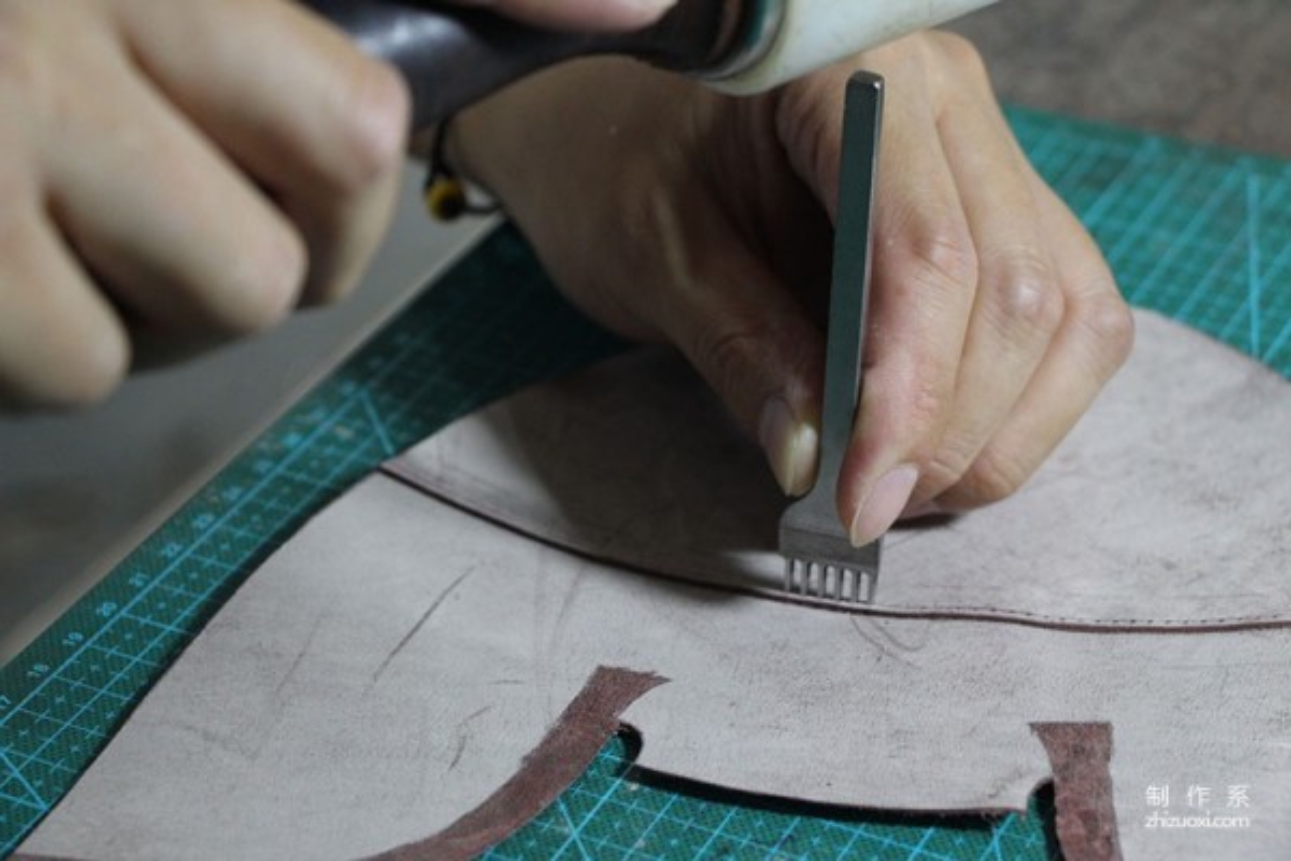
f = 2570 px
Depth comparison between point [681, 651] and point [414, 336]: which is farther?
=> point [414, 336]
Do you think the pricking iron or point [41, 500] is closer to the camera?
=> the pricking iron
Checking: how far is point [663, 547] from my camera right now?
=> 52.3 cm
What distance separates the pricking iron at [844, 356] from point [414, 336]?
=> 15.8 cm
